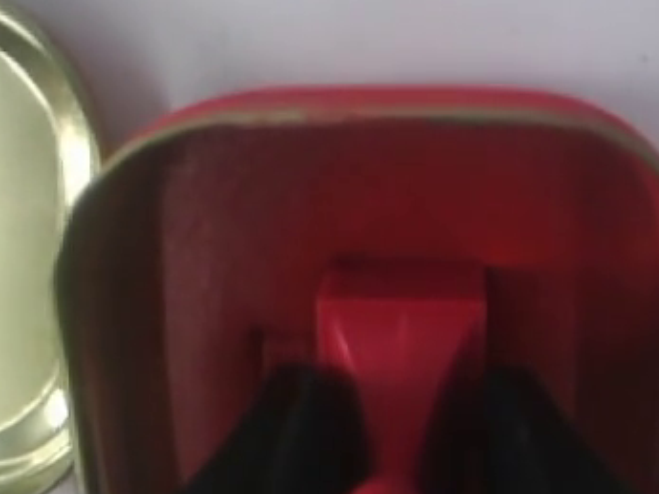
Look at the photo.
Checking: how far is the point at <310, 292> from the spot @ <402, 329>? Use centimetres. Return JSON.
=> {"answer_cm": 2.8}
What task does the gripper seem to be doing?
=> Picking or placing a red object
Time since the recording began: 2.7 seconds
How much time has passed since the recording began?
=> 2.7 seconds
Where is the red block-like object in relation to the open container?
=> It is inside the open container.
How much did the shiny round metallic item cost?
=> The photo can't show what it cost.
